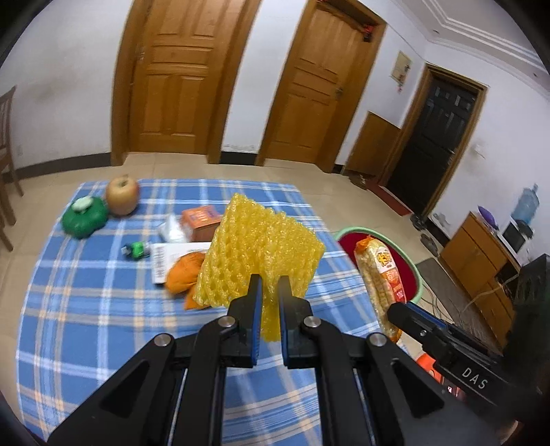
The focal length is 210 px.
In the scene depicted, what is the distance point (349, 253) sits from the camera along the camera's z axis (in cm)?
52.0

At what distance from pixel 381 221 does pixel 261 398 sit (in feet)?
6.443

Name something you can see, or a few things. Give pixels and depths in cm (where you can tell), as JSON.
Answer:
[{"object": "white carton", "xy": [168, 257], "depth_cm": 23.1}, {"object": "orange box", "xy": [201, 223], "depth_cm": 27.5}, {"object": "blue plaid table", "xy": [103, 309], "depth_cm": 17.5}, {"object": "small green bottle", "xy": [138, 249], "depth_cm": 24.0}, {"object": "yellow foam fruit net", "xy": [261, 254]}, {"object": "green bell pepper", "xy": [84, 216]}]

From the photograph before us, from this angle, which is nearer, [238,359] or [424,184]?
[238,359]

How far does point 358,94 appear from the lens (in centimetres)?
176.4

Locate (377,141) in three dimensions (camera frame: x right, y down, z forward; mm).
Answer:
(1335, -1078, 2287)

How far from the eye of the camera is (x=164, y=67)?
3.941 feet

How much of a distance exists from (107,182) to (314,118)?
7.143 feet

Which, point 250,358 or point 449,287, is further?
point 449,287

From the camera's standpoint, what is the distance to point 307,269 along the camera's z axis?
0.135 m

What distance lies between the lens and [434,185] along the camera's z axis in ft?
6.614

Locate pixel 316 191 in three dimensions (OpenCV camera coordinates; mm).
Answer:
(397, -322, 1891)

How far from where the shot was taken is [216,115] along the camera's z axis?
1527 mm

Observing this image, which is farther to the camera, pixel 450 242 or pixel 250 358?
pixel 450 242

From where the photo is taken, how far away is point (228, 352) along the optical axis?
6.4 cm

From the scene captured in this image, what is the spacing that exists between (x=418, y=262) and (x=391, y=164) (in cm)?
165.7

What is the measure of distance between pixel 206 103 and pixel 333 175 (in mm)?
1595

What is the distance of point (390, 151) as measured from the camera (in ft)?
8.053
